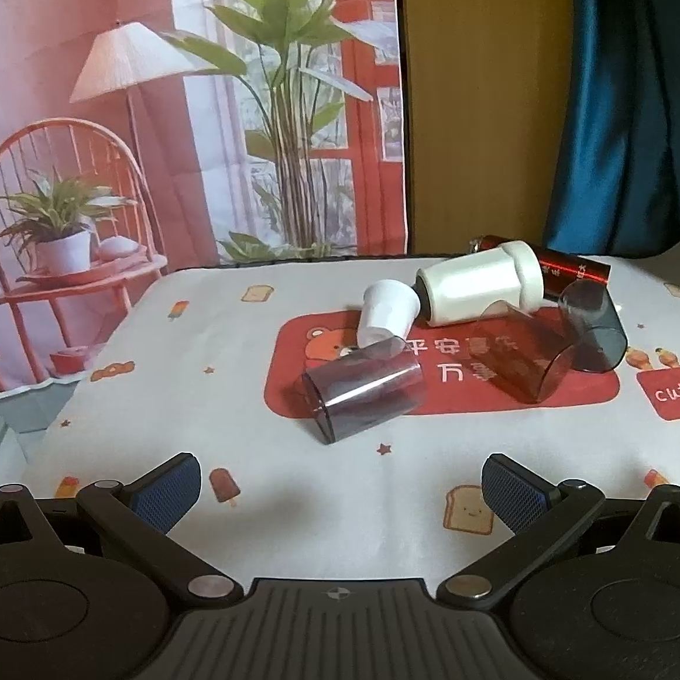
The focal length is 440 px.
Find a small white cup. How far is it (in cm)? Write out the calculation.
Pixel: (388, 312)
Edge pixels: (361, 310), (414, 320)
Span in the image = √((414 - 361)² + (320 - 310)²) = 54 px
Physical span ≈ 5.7 cm
Depth = focal length · physical span / span in the image = 440 · 5.7 / 54 = 46.4 cm
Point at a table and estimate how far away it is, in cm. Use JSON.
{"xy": [325, 522], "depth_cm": 31.5}
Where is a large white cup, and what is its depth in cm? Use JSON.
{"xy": [480, 290], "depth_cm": 45.9}
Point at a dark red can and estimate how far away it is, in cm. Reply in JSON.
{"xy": [571, 267], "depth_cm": 49.0}
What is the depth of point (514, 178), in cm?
64.4
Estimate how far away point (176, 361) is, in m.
0.487
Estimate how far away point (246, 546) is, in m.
0.300
